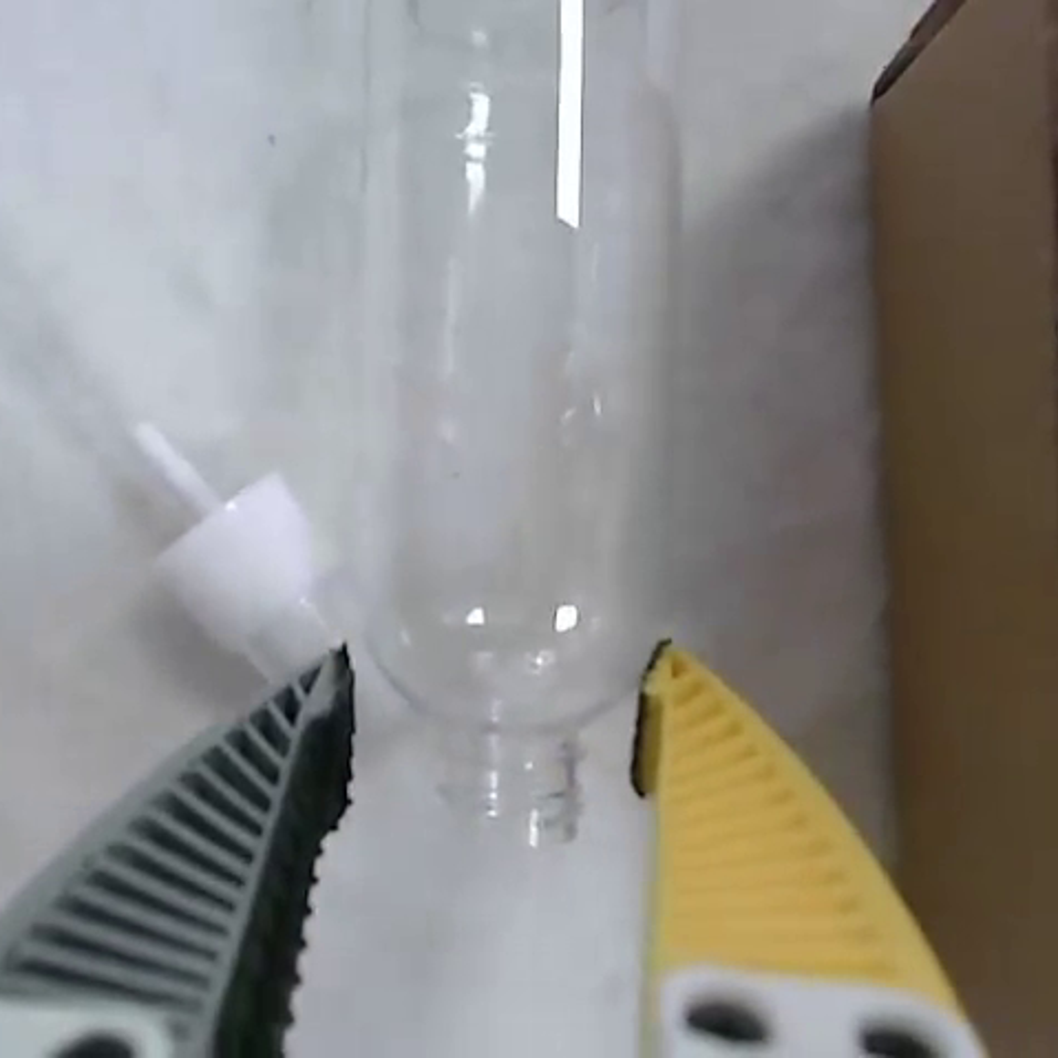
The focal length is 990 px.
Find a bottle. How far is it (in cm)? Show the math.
Pixel: (522, 113)
Opposite edges: (375, 418), (660, 421)
Span in the image = √((660 − 375)² + (421 − 418)²) = 285 px
Real span ≈ 4.7 cm
Depth = focal length × real span / span in the image = 990 × 4.7 / 285 = 16.3 cm
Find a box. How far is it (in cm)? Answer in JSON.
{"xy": [1003, 109], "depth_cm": 12.2}
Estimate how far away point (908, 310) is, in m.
0.15
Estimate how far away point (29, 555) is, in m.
0.17
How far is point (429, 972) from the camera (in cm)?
16.1
